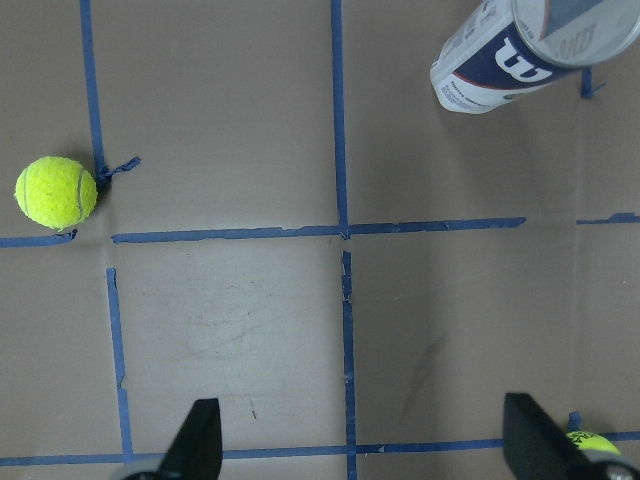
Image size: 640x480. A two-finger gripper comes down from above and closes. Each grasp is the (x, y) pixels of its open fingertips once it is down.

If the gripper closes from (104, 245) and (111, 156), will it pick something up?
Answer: No

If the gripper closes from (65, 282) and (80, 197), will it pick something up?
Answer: No

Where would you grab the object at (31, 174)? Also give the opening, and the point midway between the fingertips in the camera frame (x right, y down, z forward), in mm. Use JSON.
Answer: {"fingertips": [[56, 146], [67, 238]], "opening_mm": 86, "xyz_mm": [-246, -43, 434]}

